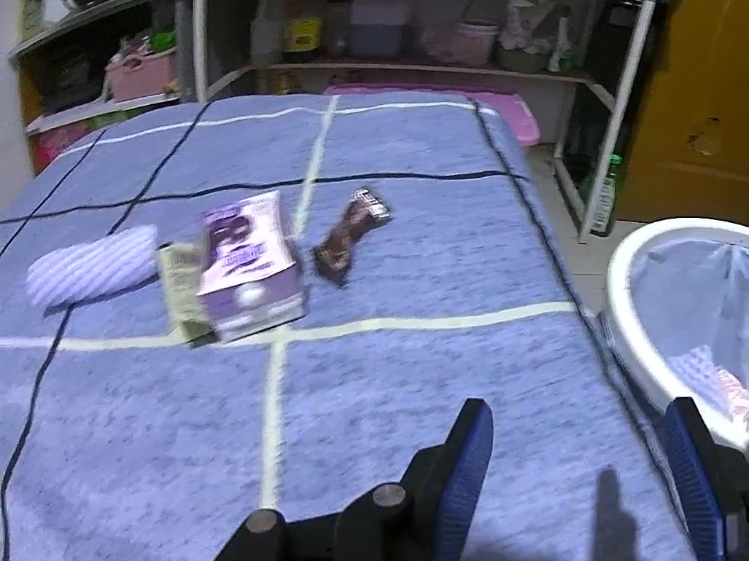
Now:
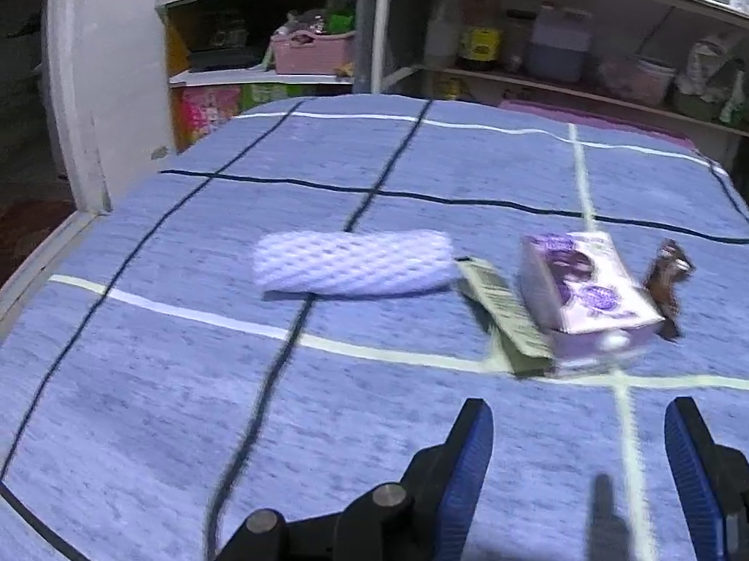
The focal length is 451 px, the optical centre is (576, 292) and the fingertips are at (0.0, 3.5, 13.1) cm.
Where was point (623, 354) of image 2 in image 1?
[274, 308]
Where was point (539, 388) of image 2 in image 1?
[207, 353]
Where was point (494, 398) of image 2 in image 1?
[171, 368]
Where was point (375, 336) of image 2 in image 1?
[104, 329]
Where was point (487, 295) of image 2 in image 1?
[171, 274]
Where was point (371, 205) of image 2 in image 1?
[129, 214]
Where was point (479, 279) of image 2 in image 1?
[170, 261]
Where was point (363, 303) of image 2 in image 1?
[101, 303]
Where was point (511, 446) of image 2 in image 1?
[175, 409]
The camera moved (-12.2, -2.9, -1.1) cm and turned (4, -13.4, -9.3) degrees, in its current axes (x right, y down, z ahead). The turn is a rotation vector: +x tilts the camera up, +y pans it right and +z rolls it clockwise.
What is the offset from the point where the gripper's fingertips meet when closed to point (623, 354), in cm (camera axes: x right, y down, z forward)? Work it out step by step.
In image 1: (274, 308)
Lens distortion: too large to triangulate
Depth ≈ 21.8 cm
Right of the camera = (x − centre x) × depth / focal length = (623 − 576) × 21.8 / 451 = 2.3 cm
Down from the camera = (y − centre y) × depth / focal length = (354 − 292) × 21.8 / 451 = 3.0 cm
From the fingertips = (right, down, depth) − fingertips = (2.3, 3.0, 21.8) − (0.0, 3.5, 13.1) = (2.3, -0.5, 8.7) cm
Between the fingers? no
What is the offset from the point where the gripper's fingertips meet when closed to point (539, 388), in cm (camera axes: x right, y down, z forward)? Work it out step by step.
In image 1: (207, 353)
Lens distortion: too large to triangulate
Depth ≈ 20.8 cm
Right of the camera = (x − centre x) × depth / focal length = (539 − 576) × 20.8 / 451 = -1.7 cm
Down from the camera = (y − centre y) × depth / focal length = (388 − 292) × 20.8 / 451 = 4.4 cm
From the fingertips = (right, down, depth) − fingertips = (-1.7, 4.4, 20.8) − (0.0, 3.5, 13.1) = (-1.7, 0.9, 7.7) cm
Between the fingers? no
